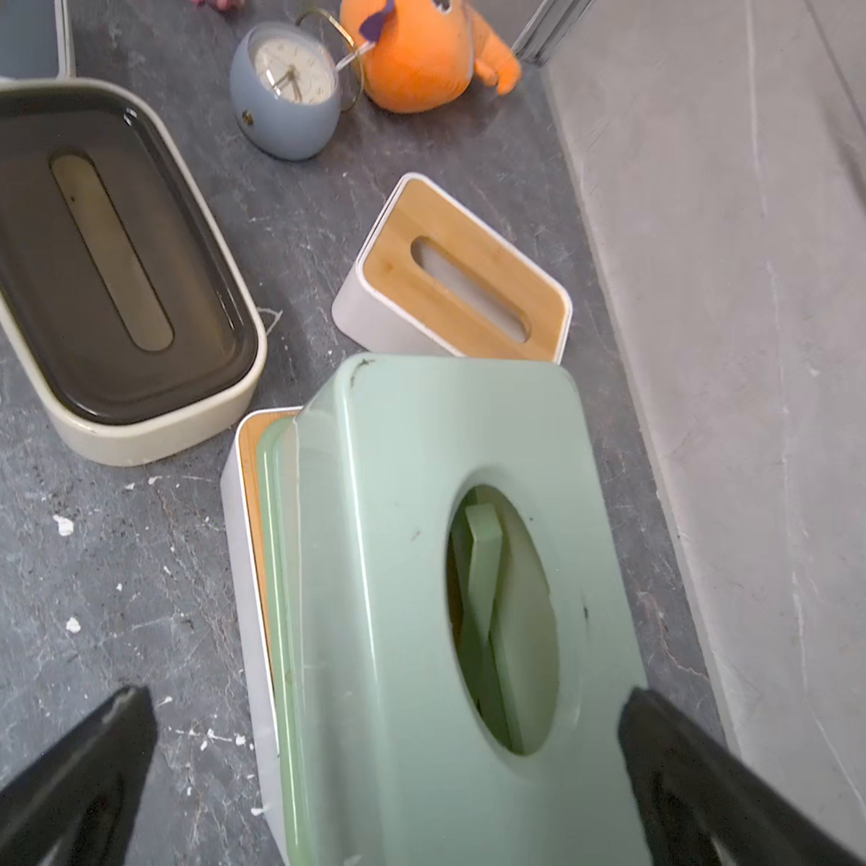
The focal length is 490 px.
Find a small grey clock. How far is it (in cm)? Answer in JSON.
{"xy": [284, 82], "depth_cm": 37.2}
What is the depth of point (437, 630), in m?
0.15
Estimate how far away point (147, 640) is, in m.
0.28
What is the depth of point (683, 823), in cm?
8.2
